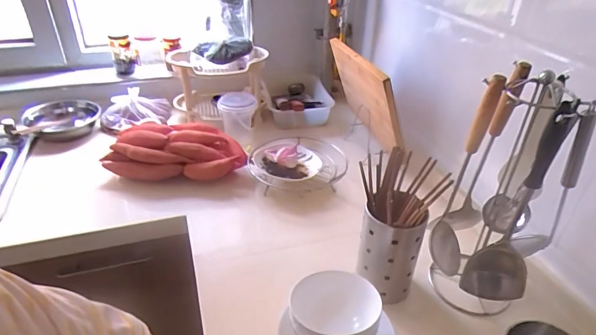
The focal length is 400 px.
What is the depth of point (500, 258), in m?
0.53
